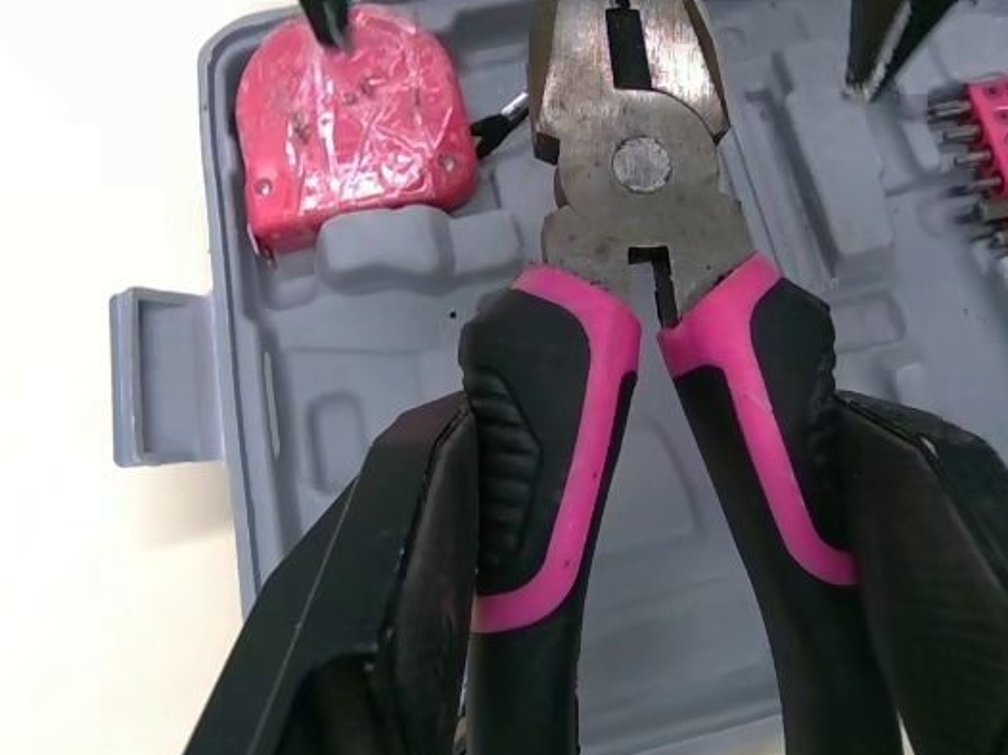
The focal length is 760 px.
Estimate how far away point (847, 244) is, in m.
0.182
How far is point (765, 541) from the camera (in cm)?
8.3
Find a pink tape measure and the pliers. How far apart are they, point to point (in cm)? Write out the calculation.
Pink tape measure: at (351, 117), depth ≈ 18.7 cm
Pliers: at (629, 167), depth ≈ 9.6 cm
Offset in the image plane ≈ 7.3 cm
Depth offset = 18.7 - 9.6 = 9.1 cm
Distance = sqrt(offset in the image plane^2 + depth offset^2) = sqrt(7.3^2 + 9.1^2) = 11.7 cm
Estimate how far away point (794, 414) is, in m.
0.083
